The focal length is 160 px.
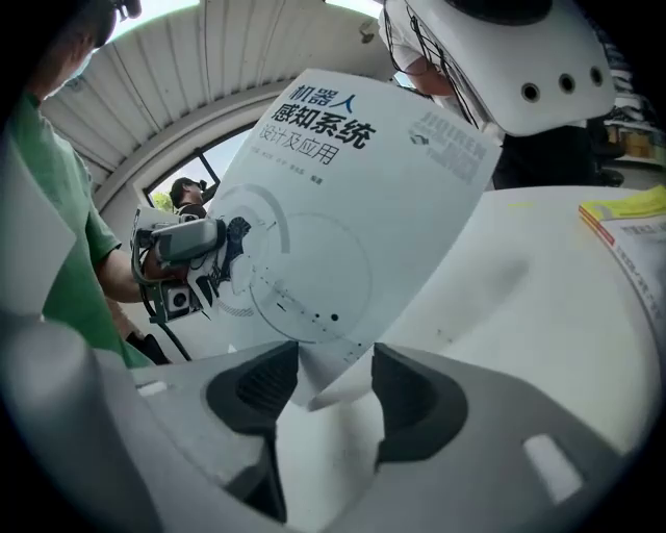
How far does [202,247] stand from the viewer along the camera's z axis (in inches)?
4.03

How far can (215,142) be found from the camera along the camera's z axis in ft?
4.948

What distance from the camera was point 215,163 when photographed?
157.8 centimetres

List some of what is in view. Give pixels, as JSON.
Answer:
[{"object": "yellow book", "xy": [624, 213]}]

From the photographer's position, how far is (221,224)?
107mm
